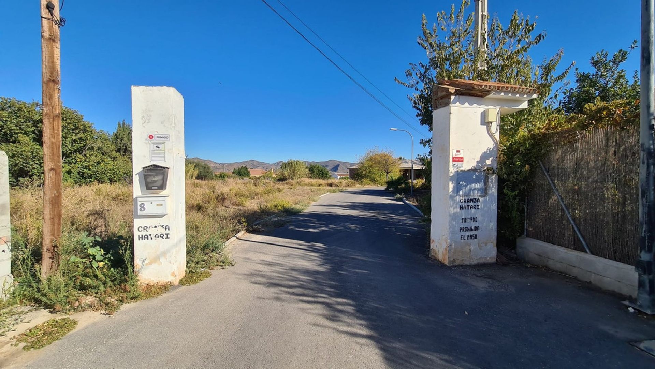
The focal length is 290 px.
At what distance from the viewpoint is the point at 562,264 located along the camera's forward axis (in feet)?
16.5

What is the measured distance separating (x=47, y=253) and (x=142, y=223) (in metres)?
1.40

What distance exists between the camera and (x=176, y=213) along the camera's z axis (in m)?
4.62

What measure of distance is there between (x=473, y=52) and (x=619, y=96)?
202 inches

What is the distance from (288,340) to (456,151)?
441 cm

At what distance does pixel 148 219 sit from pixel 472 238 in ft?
18.9

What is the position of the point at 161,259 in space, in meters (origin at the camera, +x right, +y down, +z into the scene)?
(-2.58, 1.16, 4.53)

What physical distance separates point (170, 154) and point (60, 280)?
85.4 inches

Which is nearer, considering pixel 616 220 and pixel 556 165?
pixel 616 220

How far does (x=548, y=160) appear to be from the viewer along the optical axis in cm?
542

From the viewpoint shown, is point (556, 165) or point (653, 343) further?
point (556, 165)

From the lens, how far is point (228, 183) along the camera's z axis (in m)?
25.4

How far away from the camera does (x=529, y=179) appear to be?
5.80 m

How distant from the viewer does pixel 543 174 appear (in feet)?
18.1

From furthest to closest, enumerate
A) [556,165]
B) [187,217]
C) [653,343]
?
[187,217] → [556,165] → [653,343]

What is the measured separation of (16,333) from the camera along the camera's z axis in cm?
316

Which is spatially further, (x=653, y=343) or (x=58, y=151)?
(x=58, y=151)

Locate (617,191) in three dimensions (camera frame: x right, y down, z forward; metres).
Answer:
(4.23, 0.10, 4.25)

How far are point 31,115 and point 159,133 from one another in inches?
651

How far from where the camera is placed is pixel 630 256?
4.09 m

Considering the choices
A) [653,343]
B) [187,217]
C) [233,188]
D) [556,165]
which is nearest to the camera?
[653,343]

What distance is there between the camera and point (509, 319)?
11.8 ft

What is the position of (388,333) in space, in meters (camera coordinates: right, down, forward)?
(0.68, 1.66, 3.24)
